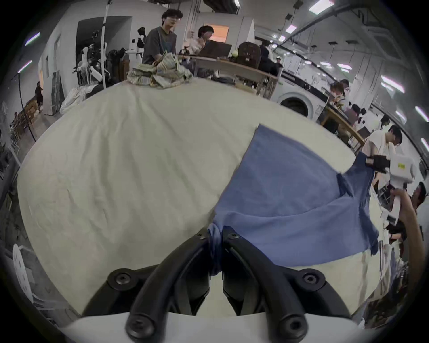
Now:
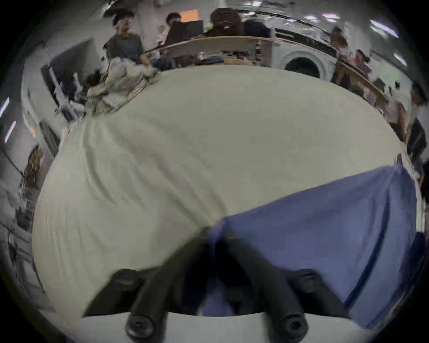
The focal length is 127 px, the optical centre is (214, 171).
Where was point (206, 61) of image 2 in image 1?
[221, 79]
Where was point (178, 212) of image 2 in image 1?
[214, 133]
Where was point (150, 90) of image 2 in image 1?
[187, 87]
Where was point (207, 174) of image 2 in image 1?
[226, 127]
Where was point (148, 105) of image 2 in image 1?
[190, 95]
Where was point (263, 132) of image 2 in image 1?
[250, 124]
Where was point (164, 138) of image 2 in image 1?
[205, 112]
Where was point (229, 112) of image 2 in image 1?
[236, 113]
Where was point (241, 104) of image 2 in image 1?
[243, 112]
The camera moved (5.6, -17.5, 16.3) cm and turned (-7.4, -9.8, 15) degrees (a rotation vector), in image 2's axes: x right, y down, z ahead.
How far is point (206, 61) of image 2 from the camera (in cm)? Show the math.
Same point in image 1: (221, 79)
Lens distortion: too large to triangulate
Depth ≈ 108.9 cm
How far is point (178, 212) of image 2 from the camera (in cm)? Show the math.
Same point in image 1: (214, 133)
Lens distortion: small
With the camera's turn undone = (214, 133) rotated by (7.4, 9.8, -15) degrees = (224, 113)
Disparity in y = 113 − 212 = -99 px
Pixels from centre = 113 − 171 = -58 px
Depth = (focal length × move down − pixels from centre × move ahead) / disparity = (127 × (-17.5) − (-58) × 16.3) / (-99) = (-2222.5 − (-945.4)) / (-99) = -1277.1 / (-99) = 12.9 cm
